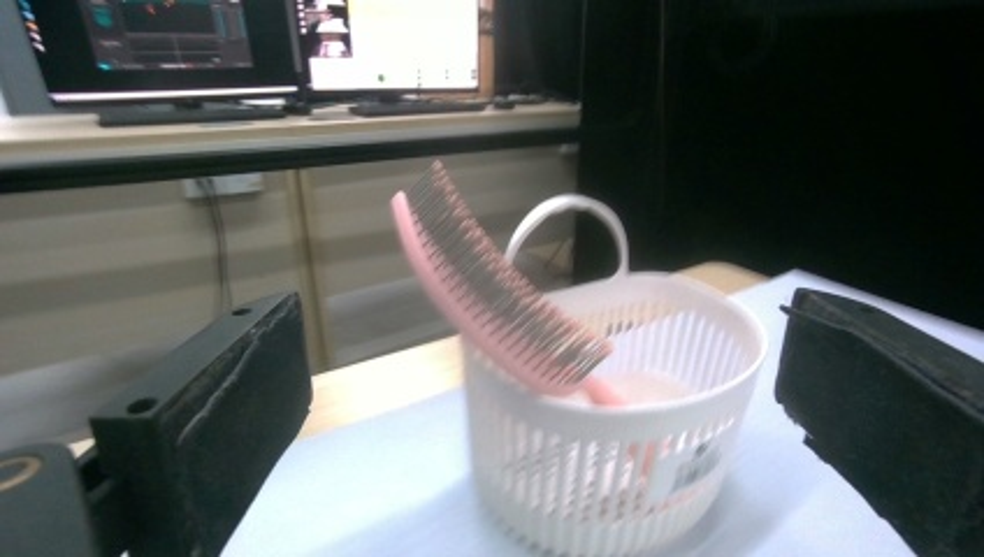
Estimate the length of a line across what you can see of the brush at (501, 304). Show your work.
Physical span ≈ 3.5 cm
Endpoints: (464, 340), (526, 281)
Span in the image = √((526 − 464)² + (340 − 281)²) = 86 px
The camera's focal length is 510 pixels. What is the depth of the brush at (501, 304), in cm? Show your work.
Depth = focal length × physical span / span in the image = 510 × 3.5 / 86 = 20.8 cm
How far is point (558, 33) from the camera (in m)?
1.938
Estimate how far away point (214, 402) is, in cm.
6.6
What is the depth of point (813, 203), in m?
1.201
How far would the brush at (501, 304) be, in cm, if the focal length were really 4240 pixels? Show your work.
Depth = focal length × physical span / span in the image = 4240 × 3.5 / 86 = 172.6 cm
